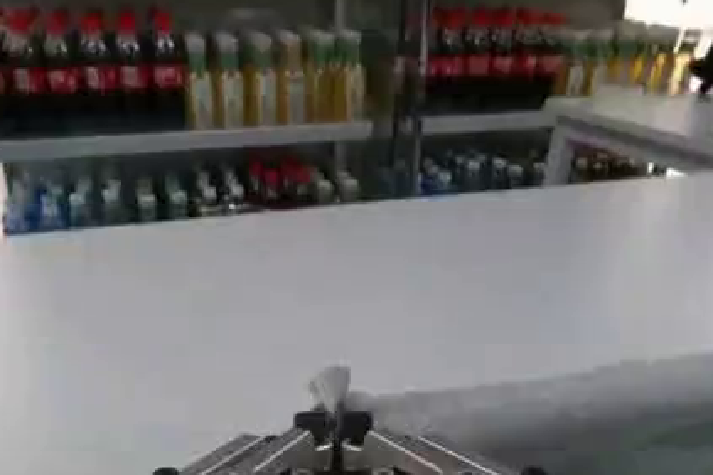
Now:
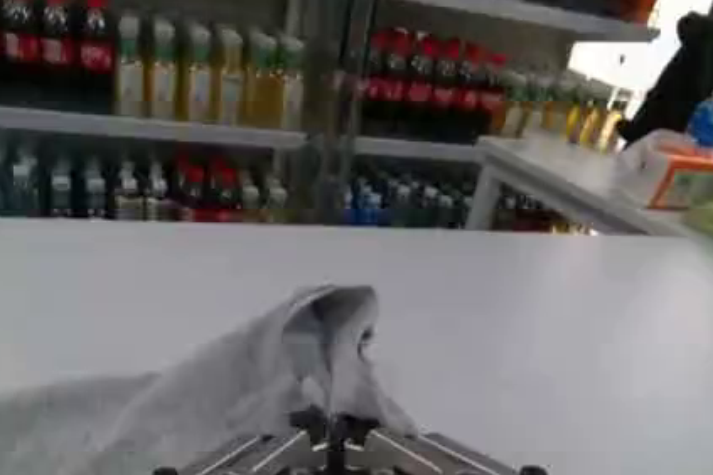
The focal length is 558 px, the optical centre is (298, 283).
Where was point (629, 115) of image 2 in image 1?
[700, 54]
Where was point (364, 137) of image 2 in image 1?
[430, 117]
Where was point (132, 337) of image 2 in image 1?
[308, 307]
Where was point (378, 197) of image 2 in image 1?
[448, 175]
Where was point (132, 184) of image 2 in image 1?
[211, 193]
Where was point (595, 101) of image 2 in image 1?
[661, 47]
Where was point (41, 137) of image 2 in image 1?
[122, 161]
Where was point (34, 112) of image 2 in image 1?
[118, 136]
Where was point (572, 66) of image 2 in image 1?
[629, 15]
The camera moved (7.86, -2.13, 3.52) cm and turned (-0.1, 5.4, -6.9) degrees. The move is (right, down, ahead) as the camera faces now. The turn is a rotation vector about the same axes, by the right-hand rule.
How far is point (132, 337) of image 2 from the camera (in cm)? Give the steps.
In image 1: (308, 307)
Lens distortion: small
With the camera's turn undone = (308, 307) rotated by (0.1, -5.4, 6.9) degrees = (253, 304)
Shift in x = 253 - 132 = 121 px
Pixels from centre = 253 - 298 = -45 px
Depth = (focal length * move right - pixels from centre * move ahead) / shift = (558 * 7.86 - (-45) * 3.52) / 121 = (4385.88 - (-158.4)) / 121 = 4544.28 / 121 = 37.6 cm
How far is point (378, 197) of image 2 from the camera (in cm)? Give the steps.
In image 1: (448, 175)
Lens distortion: small
With the camera's turn undone = (448, 175) rotated by (0.1, -5.4, 6.9) degrees = (405, 192)
Shift in x = 405 - 378 = 27 px
Pixels from centre = 405 - 298 = 107 px
Depth = (focal length * move right - pixels from centre * move ahead) / shift = (558 * 7.86 - 107 * 3.52) / 27 = (4385.88 - 376.64) / 27 = 4009.24 / 27 = 148.5 cm
